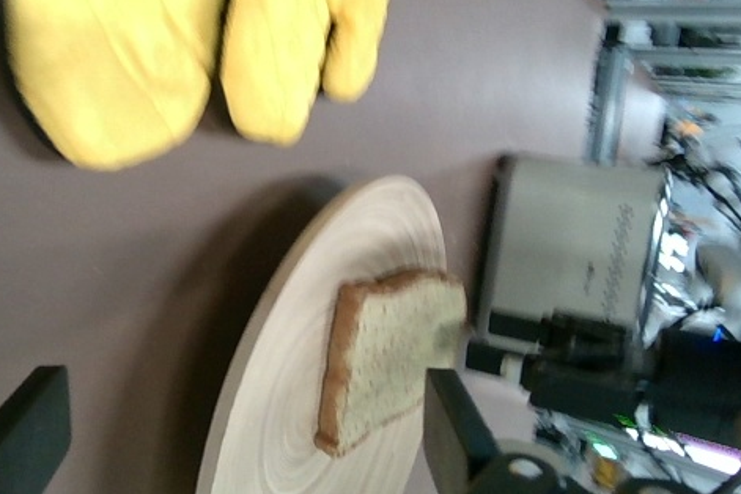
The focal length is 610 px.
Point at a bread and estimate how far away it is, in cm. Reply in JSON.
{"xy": [392, 354], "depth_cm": 39.8}
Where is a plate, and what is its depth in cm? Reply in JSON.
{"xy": [312, 452], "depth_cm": 37.0}
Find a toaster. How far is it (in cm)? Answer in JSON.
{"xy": [570, 260], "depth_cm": 64.6}
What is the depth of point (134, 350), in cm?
26.0
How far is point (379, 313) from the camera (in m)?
0.370
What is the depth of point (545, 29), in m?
0.829
